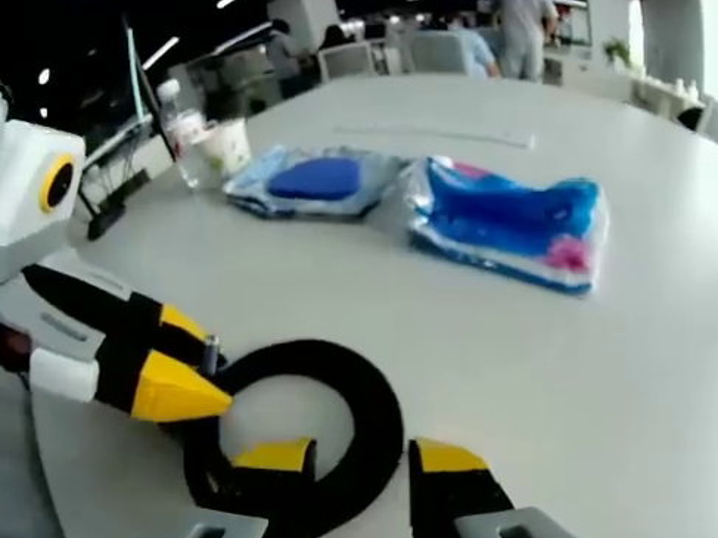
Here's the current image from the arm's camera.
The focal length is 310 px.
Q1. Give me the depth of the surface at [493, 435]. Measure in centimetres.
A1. 11.1

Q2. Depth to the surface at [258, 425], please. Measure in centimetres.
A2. 13.5

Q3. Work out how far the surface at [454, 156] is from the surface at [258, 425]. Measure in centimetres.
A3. 31.1

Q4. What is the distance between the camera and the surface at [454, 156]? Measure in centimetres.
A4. 31.5

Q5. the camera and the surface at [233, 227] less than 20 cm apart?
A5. Nope.

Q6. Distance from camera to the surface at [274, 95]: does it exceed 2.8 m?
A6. Yep.

